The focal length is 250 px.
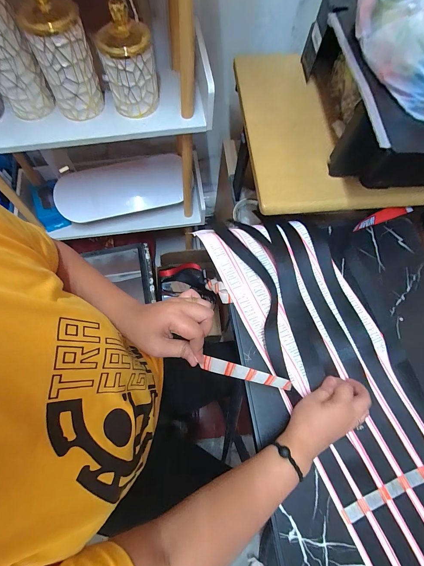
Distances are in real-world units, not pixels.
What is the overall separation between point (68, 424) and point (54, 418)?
0.02m

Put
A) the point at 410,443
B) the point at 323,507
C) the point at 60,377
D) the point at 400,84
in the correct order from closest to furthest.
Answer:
the point at 60,377 → the point at 323,507 → the point at 410,443 → the point at 400,84

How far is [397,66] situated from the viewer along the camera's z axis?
43.6 centimetres

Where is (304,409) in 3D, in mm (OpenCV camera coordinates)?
(127, 184, 338)

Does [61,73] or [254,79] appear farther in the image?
[254,79]

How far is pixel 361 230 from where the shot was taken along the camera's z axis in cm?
52.4

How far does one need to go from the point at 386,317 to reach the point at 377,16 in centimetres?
45.1

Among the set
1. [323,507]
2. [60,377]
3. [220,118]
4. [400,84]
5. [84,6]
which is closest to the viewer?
[60,377]

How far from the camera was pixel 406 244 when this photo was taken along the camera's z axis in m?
0.53

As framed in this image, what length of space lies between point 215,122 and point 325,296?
2.338 ft

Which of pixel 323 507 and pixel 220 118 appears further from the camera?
pixel 220 118

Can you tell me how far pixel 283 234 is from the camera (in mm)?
517

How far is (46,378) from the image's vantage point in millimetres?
192

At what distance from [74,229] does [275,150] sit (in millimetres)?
618

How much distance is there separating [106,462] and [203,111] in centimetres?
61.8

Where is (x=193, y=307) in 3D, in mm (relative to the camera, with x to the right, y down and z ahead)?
(-24, 34, 287)

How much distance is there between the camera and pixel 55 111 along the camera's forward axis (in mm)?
556

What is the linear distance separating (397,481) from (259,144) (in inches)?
25.00

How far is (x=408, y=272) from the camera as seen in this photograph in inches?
19.56

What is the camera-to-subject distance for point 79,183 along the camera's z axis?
0.76 metres

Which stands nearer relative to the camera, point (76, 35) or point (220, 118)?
point (76, 35)

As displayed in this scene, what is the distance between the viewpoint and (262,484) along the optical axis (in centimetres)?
26.8

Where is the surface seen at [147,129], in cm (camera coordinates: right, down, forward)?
(-14.3, -30.7, 56.9)
